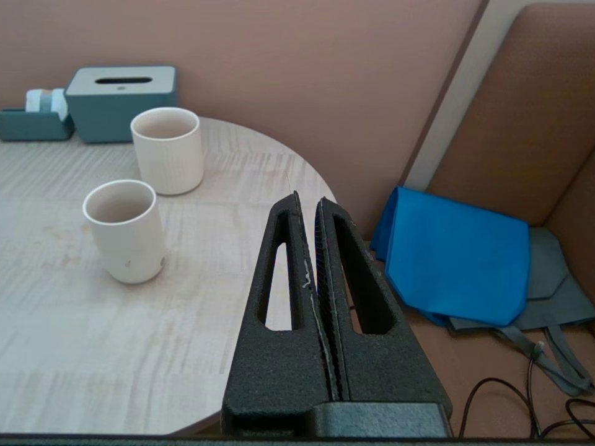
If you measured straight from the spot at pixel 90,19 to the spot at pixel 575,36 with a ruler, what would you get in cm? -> 79.9
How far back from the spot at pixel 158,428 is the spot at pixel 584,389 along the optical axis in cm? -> 39.9
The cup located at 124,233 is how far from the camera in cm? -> 38.6
